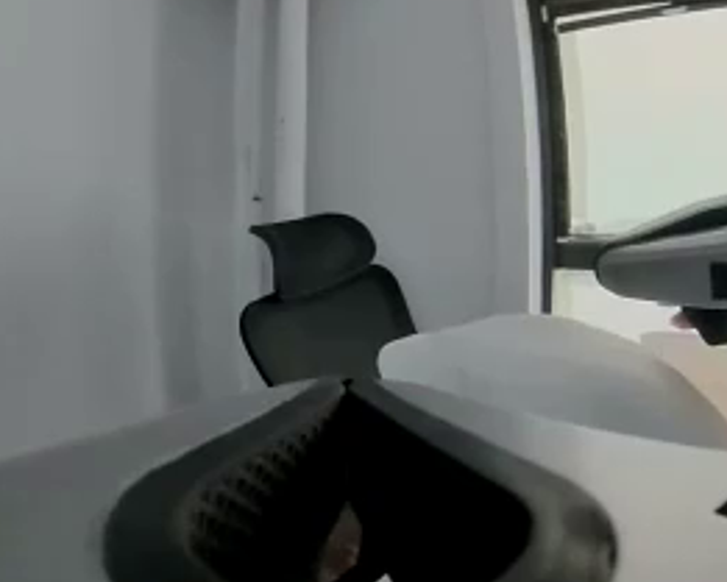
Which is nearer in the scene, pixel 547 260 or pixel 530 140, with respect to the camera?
pixel 530 140

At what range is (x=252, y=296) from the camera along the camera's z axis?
1353 mm

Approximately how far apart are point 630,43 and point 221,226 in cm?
163.4

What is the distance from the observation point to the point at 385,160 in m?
1.239

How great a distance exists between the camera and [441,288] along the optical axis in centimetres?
123.9

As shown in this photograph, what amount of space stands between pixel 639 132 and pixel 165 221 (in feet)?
5.352

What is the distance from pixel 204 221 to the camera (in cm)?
153.8

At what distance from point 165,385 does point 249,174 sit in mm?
854

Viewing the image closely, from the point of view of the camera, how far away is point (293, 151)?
1.170m

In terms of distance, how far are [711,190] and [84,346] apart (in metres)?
2.015

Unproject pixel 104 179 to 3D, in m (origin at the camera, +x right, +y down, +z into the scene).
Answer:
(-0.825, -0.319, 1.164)

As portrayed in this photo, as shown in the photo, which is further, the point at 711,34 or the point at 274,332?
the point at 711,34

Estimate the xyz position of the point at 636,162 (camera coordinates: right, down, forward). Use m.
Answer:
(0.884, -0.366, 1.182)

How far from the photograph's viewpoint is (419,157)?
1185 mm

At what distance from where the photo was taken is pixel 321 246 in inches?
35.61

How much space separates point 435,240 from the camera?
1216 millimetres

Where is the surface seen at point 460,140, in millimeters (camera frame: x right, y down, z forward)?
(280, -412, 1111)

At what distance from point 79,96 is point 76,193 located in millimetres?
306

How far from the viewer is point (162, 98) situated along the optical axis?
1278 millimetres

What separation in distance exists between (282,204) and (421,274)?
462 millimetres

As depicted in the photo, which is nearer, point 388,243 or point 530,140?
point 530,140
